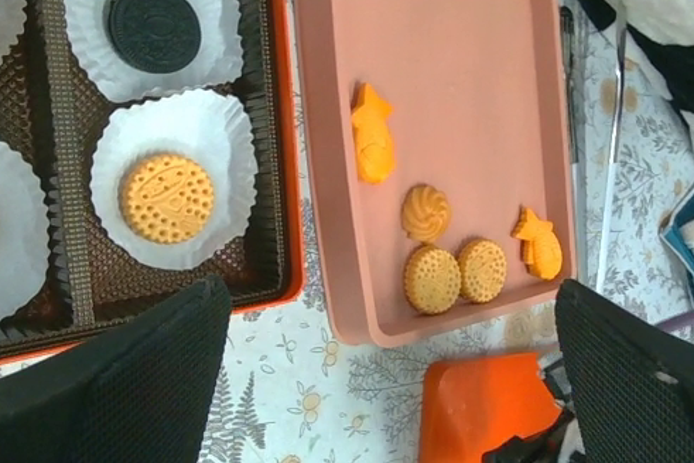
Ranking the objects by how close they appear to the image's bottom edge, closest first, does the fish-shaped cookie at (372, 109) rank above the black cookie at (151, 21)?
Yes.

Once the picture is given a quarter turn to the right, is the black cookie at (151, 21) positioned lower or higher than the fish-shaped cookie at (372, 109)?
Higher.

In pixel coordinates with the origin at the top-left and y increasing downward, which has the larger y value: the black cookie at (151, 21) or the fish-shaped cookie at (372, 109)?
The fish-shaped cookie.

If the picture were reflected across its vertical centre line, is the black cookie at (151, 21) then to the left or right of the fish-shaped cookie at (372, 109)?
Right.

